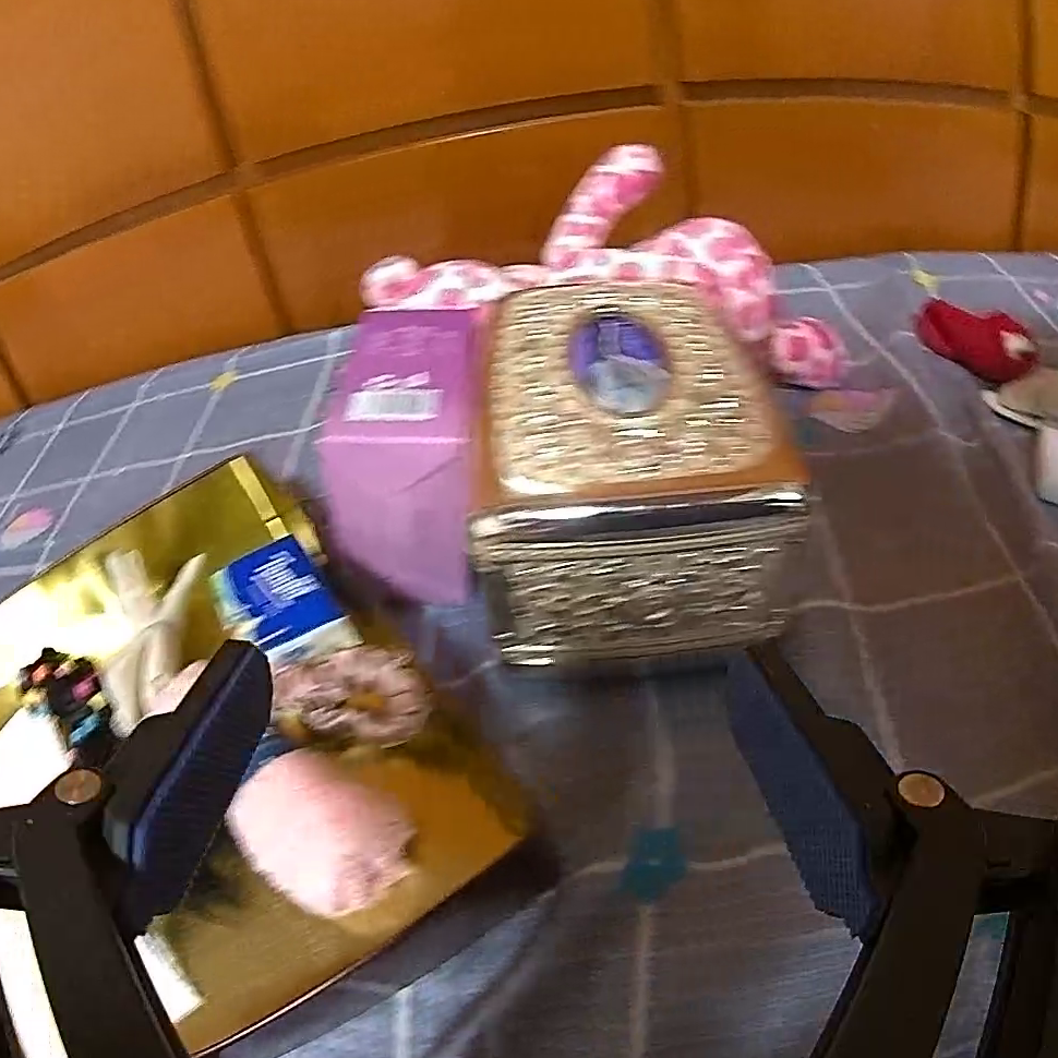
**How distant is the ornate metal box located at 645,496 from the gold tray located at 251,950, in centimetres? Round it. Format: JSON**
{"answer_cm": 23}

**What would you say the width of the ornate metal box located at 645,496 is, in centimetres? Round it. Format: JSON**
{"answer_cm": 11}

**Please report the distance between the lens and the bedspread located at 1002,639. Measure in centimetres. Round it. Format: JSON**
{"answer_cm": 23}

